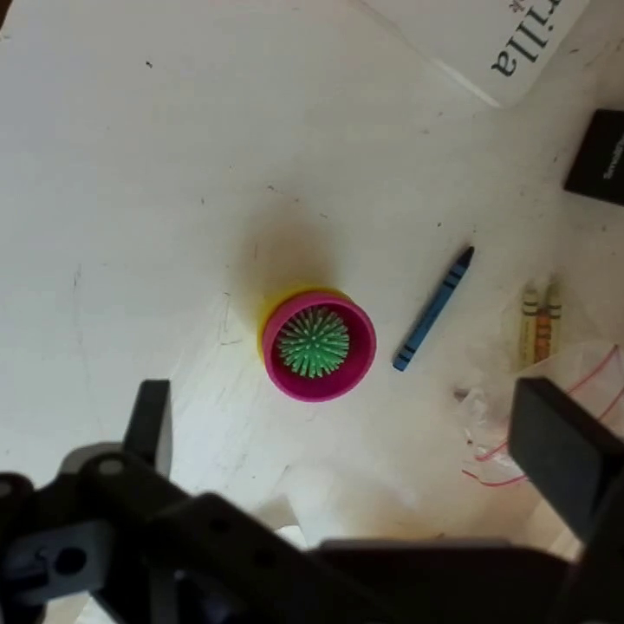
To get to the blue crayon in this view, which way must the green toy slide, left or right? Answer: Right.
Does the pink bowl @ column 360, row 348 span less than 30 mm in width? Answer: No.
What 3D move in camera directions (left/right, up/down, forward/back) takes the pink bowl @ column 360, row 348 to the position of the blue crayon @ column 434, row 308? Answer: Right 55 mm, up 22 mm, forward 48 mm.
